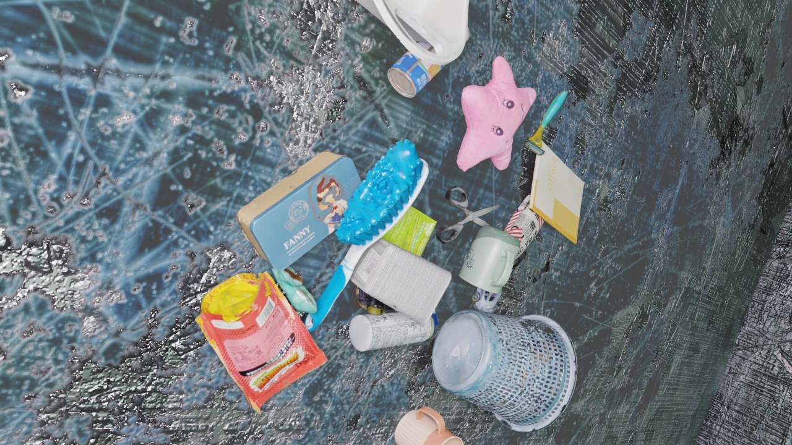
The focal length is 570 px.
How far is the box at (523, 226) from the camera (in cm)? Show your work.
Endpoints: (530, 195), (517, 258)
Actual size ≈ 12.7 cm
Size in the image = √((530 - 517)² + (258 - 195)²) = 64 px
Distance from the camera = focal length × actual size / size in the image = 570 × 12.7 / 64 = 113.1 cm
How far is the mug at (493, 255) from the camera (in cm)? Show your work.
Endpoints: (502, 230), (477, 287)
Actual size ≈ 11.2 cm
Size in the image = √((502 - 477)² + (287 - 230)²) = 62 px
Distance from the camera = focal length × actual size / size in the image = 570 × 11.2 / 62 = 103.0 cm
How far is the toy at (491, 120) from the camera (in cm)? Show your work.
Endpoints: (506, 61), (462, 171)
Actual size ≈ 19.7 cm
Size in the image = √((506 - 462)² + (171 - 61)²) = 118 px
Distance from the camera = focal length × actual size / size in the image = 570 × 19.7 / 118 = 95.2 cm
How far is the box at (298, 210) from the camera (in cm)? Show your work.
Endpoints: (252, 244), (357, 170)
Actual size ≈ 17.3 cm
Size in the image = √((357 - 252)² + (244 - 170)²) = 128 px
Distance from the camera = focal length × actual size / size in the image = 570 × 17.3 / 128 = 77.0 cm
